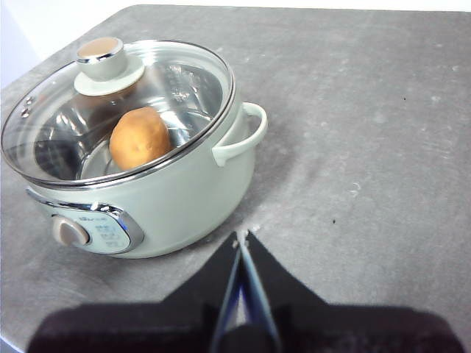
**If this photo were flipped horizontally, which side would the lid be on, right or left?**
right

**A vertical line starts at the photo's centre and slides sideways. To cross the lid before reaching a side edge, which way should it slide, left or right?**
left

